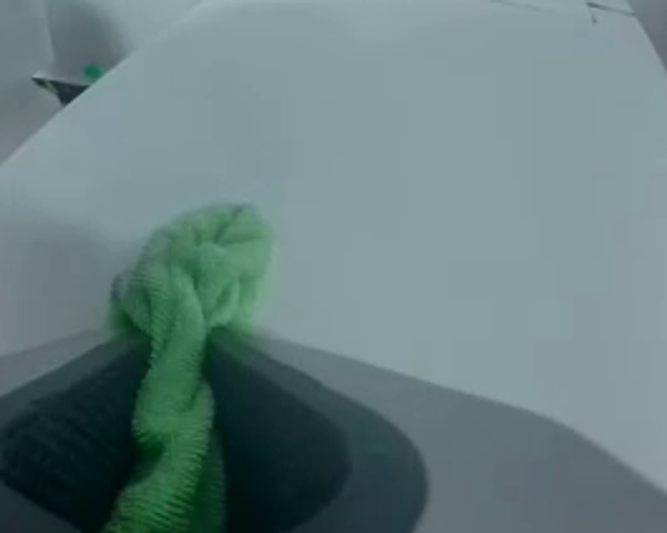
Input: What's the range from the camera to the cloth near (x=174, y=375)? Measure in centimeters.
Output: 10.5
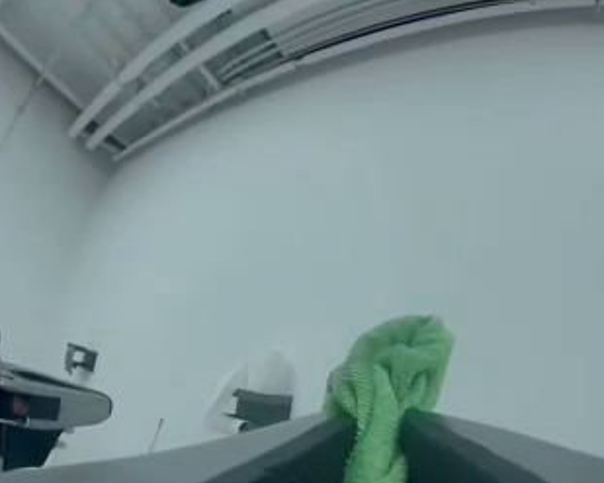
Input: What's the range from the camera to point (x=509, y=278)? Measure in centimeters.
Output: 56.3
